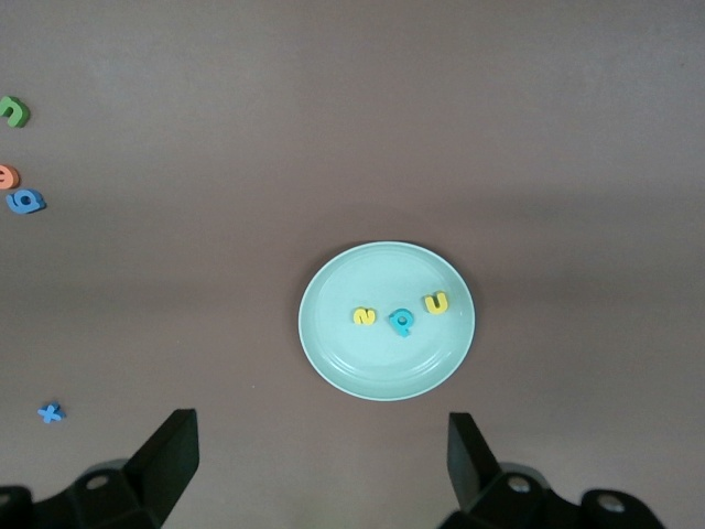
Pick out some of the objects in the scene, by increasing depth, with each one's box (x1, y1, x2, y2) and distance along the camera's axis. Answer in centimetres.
1. orange letter: [0, 165, 20, 190], 45.3 cm
2. light blue letter: [6, 190, 46, 214], 46.5 cm
3. yellow letter: [424, 291, 448, 315], 48.9 cm
4. yellow letter: [352, 307, 376, 325], 49.4 cm
5. light blue letter: [389, 309, 414, 337], 49.9 cm
6. turquoise plate: [299, 241, 475, 401], 50.1 cm

